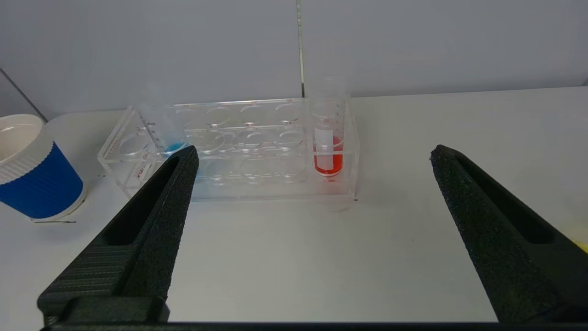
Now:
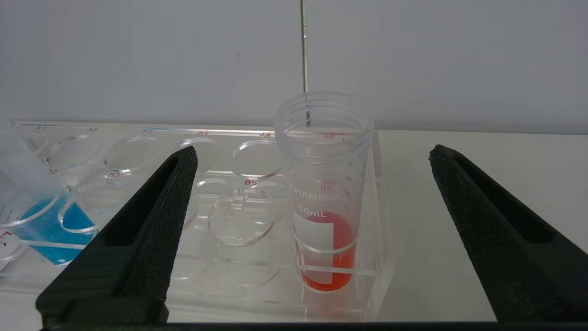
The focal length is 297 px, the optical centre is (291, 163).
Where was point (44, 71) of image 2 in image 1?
[115, 72]
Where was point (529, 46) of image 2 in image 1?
[437, 38]
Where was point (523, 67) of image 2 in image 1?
[436, 50]
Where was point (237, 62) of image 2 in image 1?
[255, 58]
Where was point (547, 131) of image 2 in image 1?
[458, 90]
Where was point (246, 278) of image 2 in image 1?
[280, 189]
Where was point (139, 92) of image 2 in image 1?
[185, 83]
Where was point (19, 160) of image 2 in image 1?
[171, 119]
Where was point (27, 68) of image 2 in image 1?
[103, 72]
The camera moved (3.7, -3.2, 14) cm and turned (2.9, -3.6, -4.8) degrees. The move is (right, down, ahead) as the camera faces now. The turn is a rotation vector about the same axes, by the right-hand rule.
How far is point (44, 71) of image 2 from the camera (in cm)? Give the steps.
Same point in image 1: (115, 72)
Lens distortion: small
With the camera's turn undone = (115, 72) rotated by (-2.9, 3.6, 4.8) degrees = (149, 78)
Disparity in x = 149 − 44 = 105 px
Pixels from centre = 149 − 291 = -142 px
Depth = (focal length × move right − pixels from centre × move ahead) / disparity = (297 × 3.7 − (-142) × 14) / 105 = (1098.9 − (-1988)) / 105 = 3086.9 / 105 = 29.4 cm
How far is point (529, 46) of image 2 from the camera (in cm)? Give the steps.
Same point in image 1: (437, 38)
Lens distortion: small
With the camera's turn undone = (437, 38) rotated by (-2.9, 3.6, 4.8) degrees = (467, 65)
Disparity in x = 467 − 529 = -62 px
Pixels from centre = 467 − 291 = 176 px
Depth = (focal length × move right − pixels from centre × move ahead) / disparity = (297 × 3.7 − 176 × 14) / (-62) = (1098.9 − 2464) / (-62) = -1365.1 / (-62) = 22.0 cm
